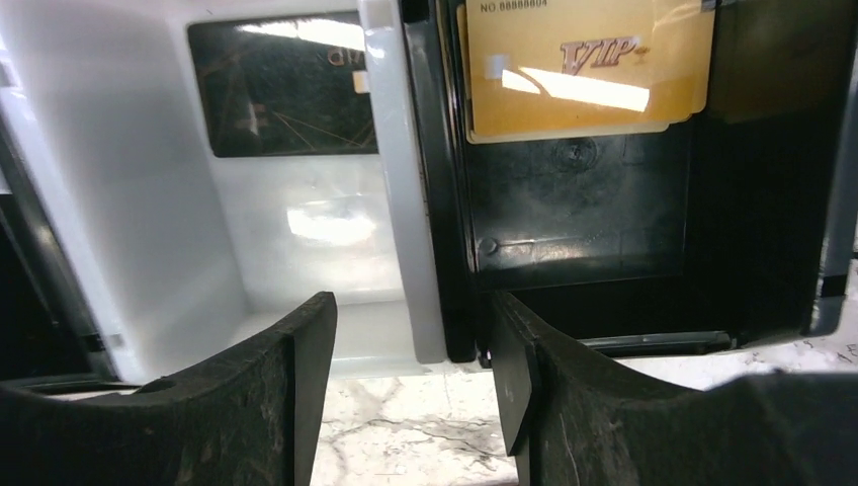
If the two vertical halves of the frame changed places, would the black card @ <282, 96> be found to the left of the centre line?
Options: yes | no
no
Suppose the frame gets spun around a half turn. Would the black card @ <282, 96> then be to the left or right of the gold card @ <588, 72>?
Options: left | right
right
